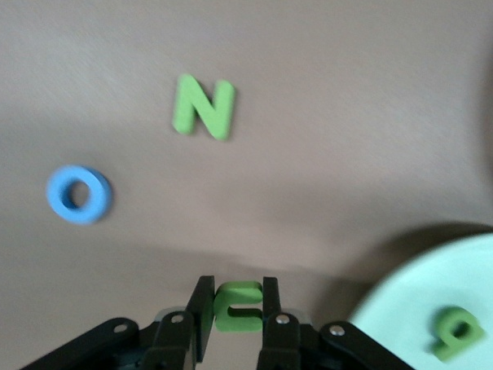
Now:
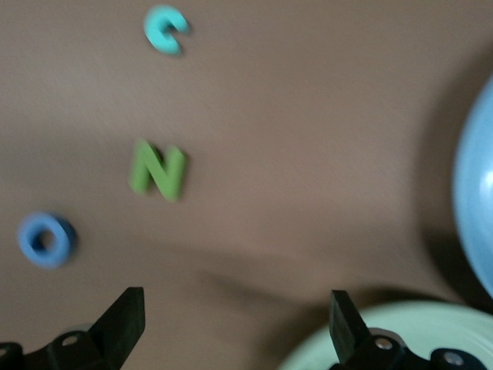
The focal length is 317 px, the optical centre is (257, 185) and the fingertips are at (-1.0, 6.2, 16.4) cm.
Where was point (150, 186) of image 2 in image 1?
[195, 125]
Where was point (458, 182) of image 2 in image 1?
out of view
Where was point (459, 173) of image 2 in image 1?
out of view
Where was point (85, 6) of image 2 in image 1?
out of view
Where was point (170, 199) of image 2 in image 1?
[219, 136]
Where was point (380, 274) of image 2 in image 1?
[443, 210]
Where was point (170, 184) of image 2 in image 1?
[220, 120]
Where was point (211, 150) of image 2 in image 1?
[263, 83]
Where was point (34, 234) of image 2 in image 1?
[66, 189]
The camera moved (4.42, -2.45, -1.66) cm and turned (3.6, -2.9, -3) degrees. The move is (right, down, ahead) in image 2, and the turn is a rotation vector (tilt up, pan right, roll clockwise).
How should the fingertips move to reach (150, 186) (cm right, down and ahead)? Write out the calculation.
Same point in image 1: (195, 125)
Lens distortion: small
Corrected for the turn = (195, 125) rotated by (-3.6, 2.9, 3) degrees = (215, 143)
Shift in x = 215 - 150 = 65 px
Pixels from centre = 215 - 257 = -42 px
Depth = (focal length * move right - pixels from centre * move ahead) / shift = (317 * 4.42 - (-42) * (-1.66)) / 65 = (1401.14 - 69.72) / 65 = 1331.42 / 65 = 20.5 cm
Right of the camera = (x - centre x) * depth / focal length = (150 - 257) * 20.5 / 317 = -6.9 cm
Down from the camera = (y - centre y) * depth / focal length = (186 - 185) * 20.5 / 317 = 0.1 cm
Offset = (right, down, depth) - fingertips = (-6.9, 0.1, 20.5) - (-1.0, 6.2, 16.4) = (-5.9, -6.1, 4.1) cm
Between the fingers? no
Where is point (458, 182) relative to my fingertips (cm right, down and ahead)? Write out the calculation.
Same point in image 1: out of view, so can't triangulate
Depth by eye ≈ 17.6 cm
Right of the camera = (x - centre x) * depth / focal length = (458 - 257) * 17.6 / 317 = 11.2 cm
Down from the camera = (y - centre y) * depth / focal length = (182 - 185) * 17.6 / 317 = -0.2 cm
Offset = (right, down, depth) - fingertips = (11.2, -0.2, 17.6) - (-1.0, 6.2, 16.4) = (12.2, -6.4, 1.2) cm
Between the fingers? no
